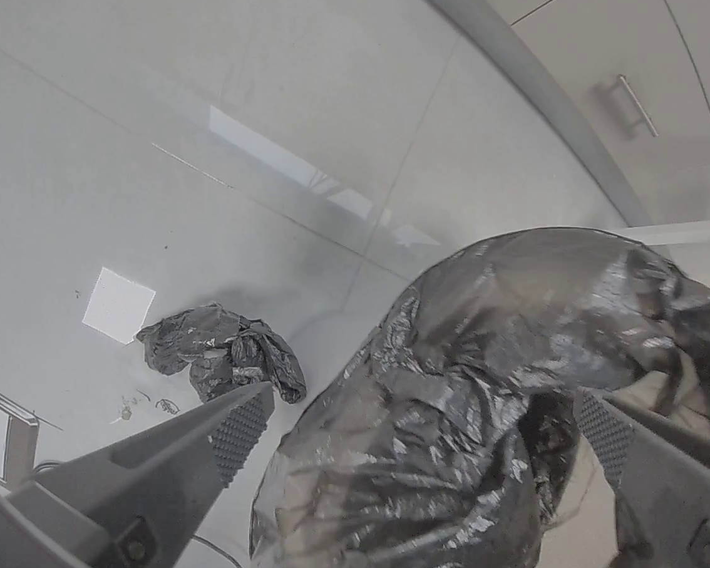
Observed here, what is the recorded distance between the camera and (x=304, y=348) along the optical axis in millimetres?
386

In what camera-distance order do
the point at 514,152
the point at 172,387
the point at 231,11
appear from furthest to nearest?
1. the point at 514,152
2. the point at 231,11
3. the point at 172,387

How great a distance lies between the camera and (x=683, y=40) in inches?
8.56

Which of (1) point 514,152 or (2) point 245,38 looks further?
(1) point 514,152

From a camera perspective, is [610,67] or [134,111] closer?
[134,111]

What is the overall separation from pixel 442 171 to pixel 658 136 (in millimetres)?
435

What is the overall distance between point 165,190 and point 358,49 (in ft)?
1.027

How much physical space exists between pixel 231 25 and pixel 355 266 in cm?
34.0

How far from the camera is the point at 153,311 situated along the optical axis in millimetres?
318

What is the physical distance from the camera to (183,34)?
0.294m

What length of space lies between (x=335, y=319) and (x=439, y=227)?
0.662 feet

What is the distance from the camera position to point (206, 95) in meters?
0.318

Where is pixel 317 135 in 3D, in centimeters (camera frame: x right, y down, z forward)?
(-5.0, -18.0, 37.4)

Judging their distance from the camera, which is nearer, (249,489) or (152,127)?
(152,127)

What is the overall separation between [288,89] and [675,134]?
0.657 metres

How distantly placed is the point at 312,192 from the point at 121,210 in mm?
211

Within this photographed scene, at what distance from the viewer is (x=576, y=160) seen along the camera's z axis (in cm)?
62.6

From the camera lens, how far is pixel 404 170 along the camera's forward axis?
0.428 metres

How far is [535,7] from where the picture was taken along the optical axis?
1.016 ft

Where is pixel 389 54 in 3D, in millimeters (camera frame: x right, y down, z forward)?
(40, -336, 403)

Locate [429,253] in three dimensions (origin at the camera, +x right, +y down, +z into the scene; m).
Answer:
(0.106, -0.043, 0.454)

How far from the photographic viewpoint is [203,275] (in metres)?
0.337

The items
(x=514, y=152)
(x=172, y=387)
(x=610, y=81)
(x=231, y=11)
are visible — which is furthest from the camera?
(x=514, y=152)
